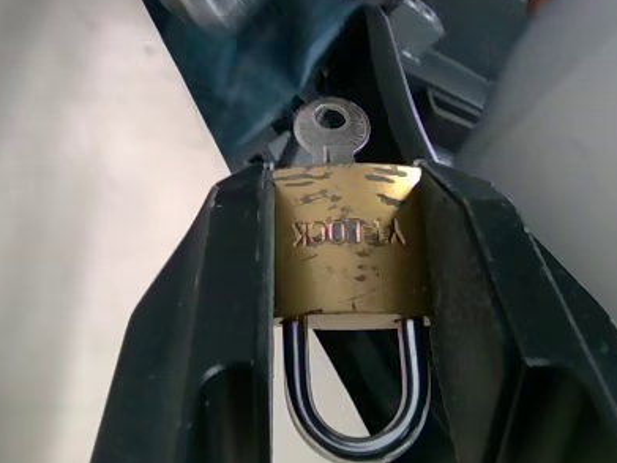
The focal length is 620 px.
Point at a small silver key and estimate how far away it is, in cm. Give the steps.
Position in the image: (330, 125)
Endpoints: (294, 131), (368, 131)
Apparent span = 368 - 294 = 74 px
Actual span ≈ 1.3 cm
Distance from the camera = focal length × actual span / apparent span = 620 × 1.3 / 74 = 10.9 cm
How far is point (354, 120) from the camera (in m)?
0.109
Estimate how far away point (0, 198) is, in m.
0.171
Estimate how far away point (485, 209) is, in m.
0.078
